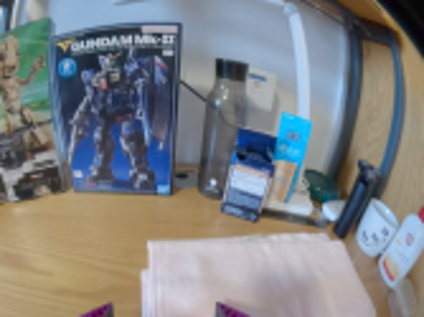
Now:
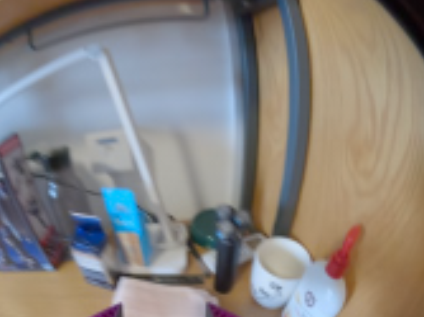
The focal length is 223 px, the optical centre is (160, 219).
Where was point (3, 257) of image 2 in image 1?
[98, 168]
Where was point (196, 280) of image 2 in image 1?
[320, 224]
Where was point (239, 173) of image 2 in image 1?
[334, 147]
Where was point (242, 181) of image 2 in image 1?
[335, 154]
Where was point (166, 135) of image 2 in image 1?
[292, 94]
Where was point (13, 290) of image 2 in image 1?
[108, 213]
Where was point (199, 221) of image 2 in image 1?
[310, 177]
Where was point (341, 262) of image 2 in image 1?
out of view
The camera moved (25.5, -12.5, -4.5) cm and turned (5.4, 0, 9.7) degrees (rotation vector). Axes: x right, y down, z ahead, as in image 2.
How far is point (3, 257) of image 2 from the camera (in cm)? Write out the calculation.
In image 1: (98, 168)
Lens distortion: too large to triangulate
Estimated depth ≈ 43.0 cm
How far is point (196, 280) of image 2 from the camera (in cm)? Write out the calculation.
In image 1: (320, 224)
Lens distortion: too large to triangulate
Estimated depth ≈ 40.9 cm
